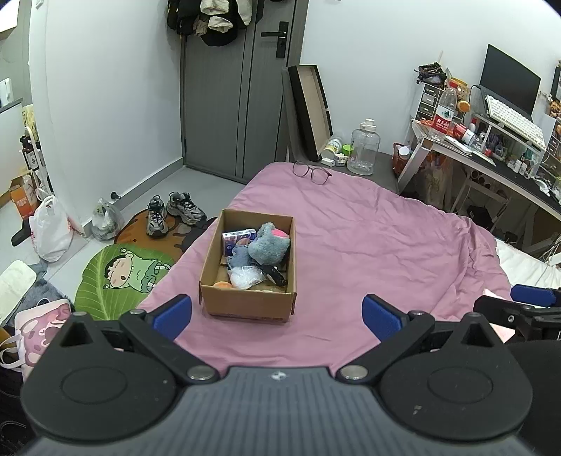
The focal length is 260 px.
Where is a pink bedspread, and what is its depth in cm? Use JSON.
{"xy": [363, 239], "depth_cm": 65.0}
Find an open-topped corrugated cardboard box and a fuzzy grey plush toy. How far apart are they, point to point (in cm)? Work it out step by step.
Open-topped corrugated cardboard box: at (265, 301), depth ≈ 40.7 cm
Fuzzy grey plush toy: at (267, 249), depth ≈ 49.0 cm
Offset in the image plane ≈ 7.9 cm
Depth offset = 49.0 − 40.7 = 8.3 cm
Distance = √(offset in the image plane² + depth offset²) = √(7.9² + 8.3²) = 11.5 cm
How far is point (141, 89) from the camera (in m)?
1.162
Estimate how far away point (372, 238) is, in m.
0.656
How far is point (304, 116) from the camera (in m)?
0.961
